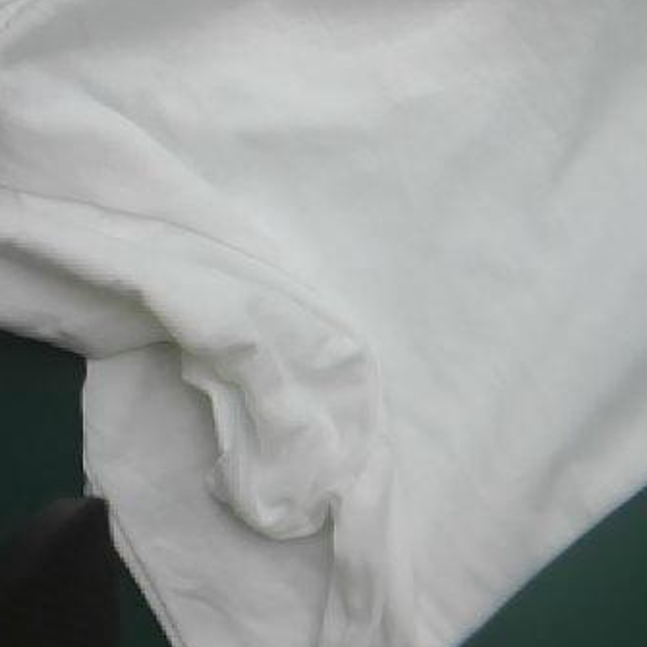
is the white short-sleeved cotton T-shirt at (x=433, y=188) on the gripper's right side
yes
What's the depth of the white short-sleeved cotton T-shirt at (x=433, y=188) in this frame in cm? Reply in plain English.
In this image, the depth of the white short-sleeved cotton T-shirt at (x=433, y=188) is roughly 35.2 centimeters.
